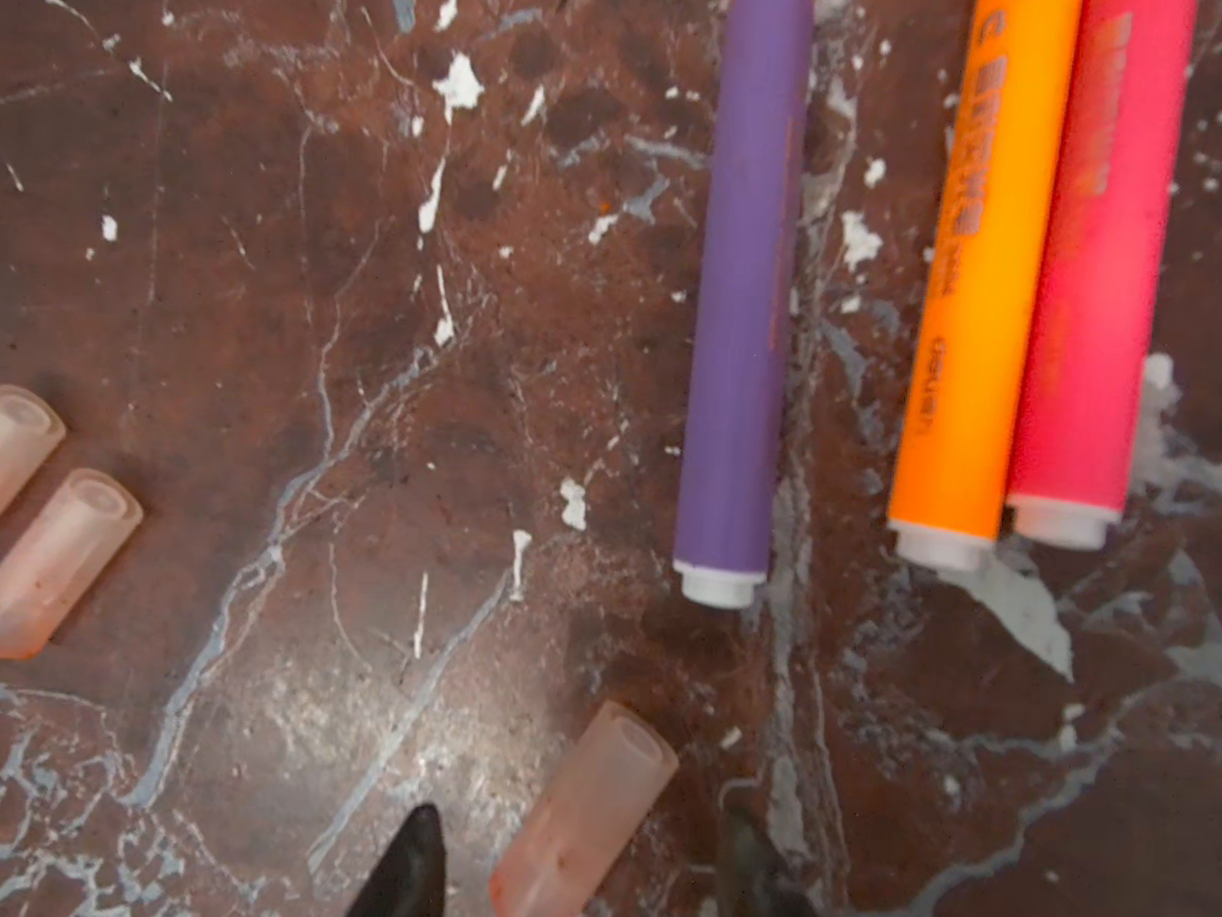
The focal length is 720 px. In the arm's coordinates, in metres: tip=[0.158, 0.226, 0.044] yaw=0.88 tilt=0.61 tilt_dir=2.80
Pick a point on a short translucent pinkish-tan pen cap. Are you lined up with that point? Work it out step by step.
Short translucent pinkish-tan pen cap: at (607, 784)
Where the gripper would land if it went straight down: (599, 767)
Offset right in the image ~ 0.001 m
Offset up in the image ~ -0.003 m
Image right, in the arm's axes = (cos(yaw), sin(yaw)) = (cos(0.88), sin(0.88)) = (0.637, 0.771)
Image up, in the arm's axes = (-sin(yaw), cos(yaw)) = (-0.771, 0.637)
Move = offset right * image right + offset up * image up = 0.001 * (0.637, 0.771) + (-0.003) * (-0.771, 0.637) = (0.003, -0.001) m
New position = tip + move = (0.158, 0.226) + (0.003, -0.001) = (0.161, 0.225) m
Distance to move = sqrt(0.003**2 + (-0.001)**2) = 0.003 m
Lined up (within 0.02 m)? 0.003 < 0.02, so yes
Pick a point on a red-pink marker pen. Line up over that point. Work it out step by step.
Red-pink marker pen: at (1110, 203)
Where the gripper would land if it went straight down: (599, 767)
Offset right in the image ~ 0.080 m
Offset up in the image ~ 0.083 m
Image right, in the arm's axes = (cos(yaw), sin(yaw)) = (cos(0.88), sin(0.88)) = (0.637, 0.771)
Image up, in the arm's axes = (-sin(yaw), cos(yaw)) = (-0.771, 0.637)
Move = offset right * image right + offset up * image up = 0.080 * (0.637, 0.771) + 0.083 * (-0.771, 0.637) = (-0.013, 0.115) m
New position = tip + move = (0.158, 0.226) + (-0.013, 0.115) = (0.145, 0.341) m
Distance to move = sqrt((-0.013)**2 + 0.115**2) = 0.116 m
Lined up before moving (within 0.02 m)? 0.116 >= 0.02, so no
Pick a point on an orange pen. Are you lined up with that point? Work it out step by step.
Orange pen: at (1004, 137)
Where the gripper would land if it went straight down: (599, 767)
Offset right in the image ~ 0.065 m
Offset up in the image ~ 0.094 m
Image right, in the arm's axes = (cos(yaw), sin(yaw)) = (cos(0.88), sin(0.88)) = (0.637, 0.771)
Image up, in the arm's axes = (-sin(yaw), cos(yaw)) = (-0.771, 0.637)
Move = offset right * image right + offset up * image up = 0.065 * (0.637, 0.771) + 0.094 * (-0.771, 0.637) = (-0.031, 0.110) m
New position = tip + move = (0.158, 0.226) + (-0.031, 0.110) = (0.127, 0.336) m
Distance to move = sqrt((-0.031)**2 + 0.110**2) = 0.114 m
Lined up (within 0.02 m)? 0.114 >= 0.02, so no
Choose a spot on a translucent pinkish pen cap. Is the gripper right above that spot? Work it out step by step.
Translucent pinkish pen cap: at (12, 430)
Where the gripper would land if it went straight down: (599, 767)
Offset right in the image ~ -0.120 m
Offset up in the image ~ 0.056 m
Image right, in the arm's axes = (cos(yaw), sin(yaw)) = (cos(0.88), sin(0.88)) = (0.637, 0.771)
Image up, in the arm's axes = (-sin(yaw), cos(yaw)) = (-0.771, 0.637)
Move = offset right * image right + offset up * image up = -0.120 * (0.637, 0.771) + 0.056 * (-0.771, 0.637) = (-0.120, -0.057) m
New position = tip + move = (0.158, 0.226) + (-0.120, -0.057) = (0.038, 0.169) m
Distance to move = sqrt((-0.120)**2 + (-0.057)**2) = 0.133 m
Lined up (within 0.02 m)? 0.133 >= 0.02, so no
